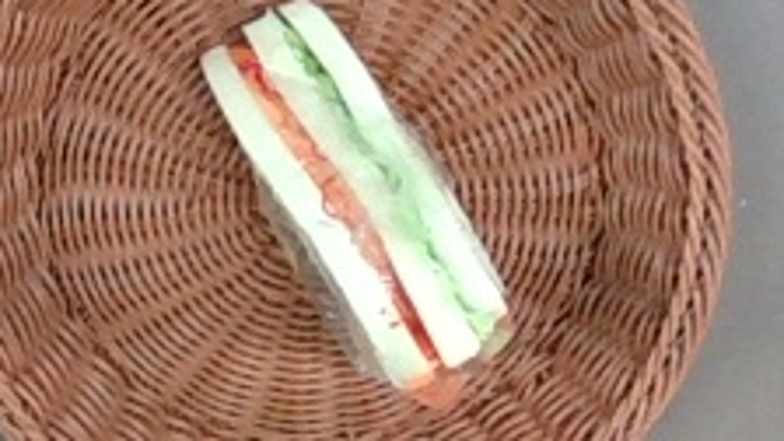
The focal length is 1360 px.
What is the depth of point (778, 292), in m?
0.542
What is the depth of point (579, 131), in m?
0.511
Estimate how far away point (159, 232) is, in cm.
53.4
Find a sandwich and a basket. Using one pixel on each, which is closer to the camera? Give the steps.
Sandwich: pixel (358, 194), depth: about 44.6 cm
Basket: pixel (134, 327), depth: about 55.0 cm
Comparison: 44.6 < 55.0
Answer: sandwich
